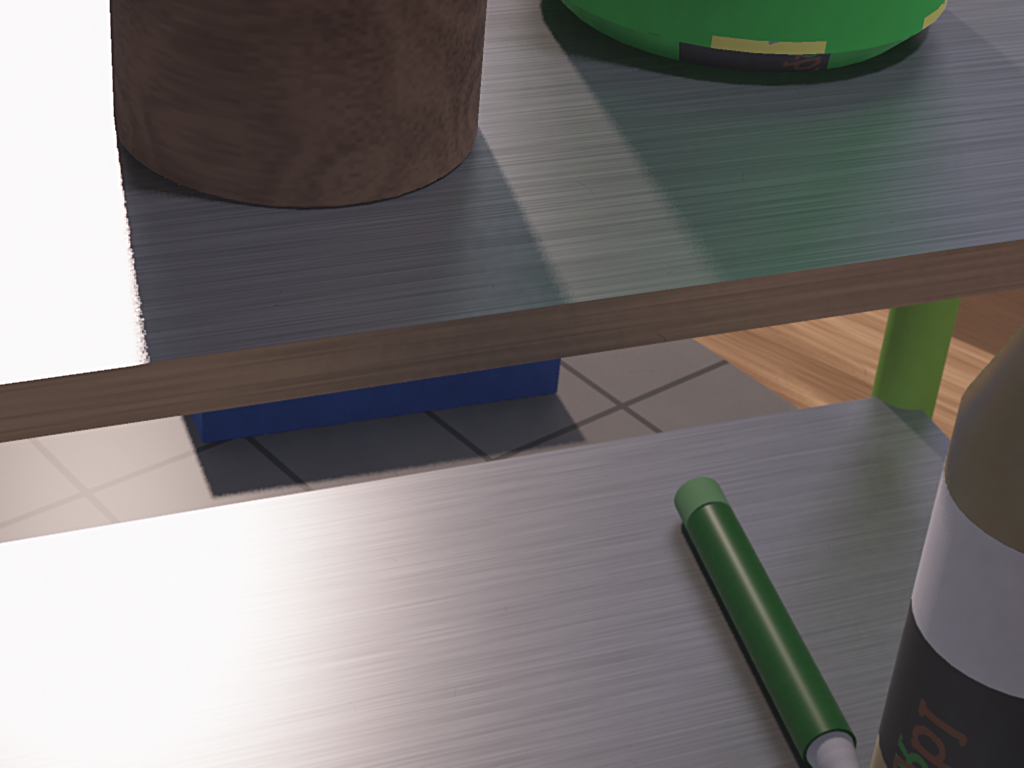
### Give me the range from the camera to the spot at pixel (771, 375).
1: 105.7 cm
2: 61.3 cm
2

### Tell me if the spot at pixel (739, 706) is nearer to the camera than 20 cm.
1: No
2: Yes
1

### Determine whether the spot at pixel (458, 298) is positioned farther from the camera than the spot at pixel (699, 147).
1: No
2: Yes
1

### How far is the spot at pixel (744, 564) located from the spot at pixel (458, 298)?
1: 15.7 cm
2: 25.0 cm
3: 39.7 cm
2

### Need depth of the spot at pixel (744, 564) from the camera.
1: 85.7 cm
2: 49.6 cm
2

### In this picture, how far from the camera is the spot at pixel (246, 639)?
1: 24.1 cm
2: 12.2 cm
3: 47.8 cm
3

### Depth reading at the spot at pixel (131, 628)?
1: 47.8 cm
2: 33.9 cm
1

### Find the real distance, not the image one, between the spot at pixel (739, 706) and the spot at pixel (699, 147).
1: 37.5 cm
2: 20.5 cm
2

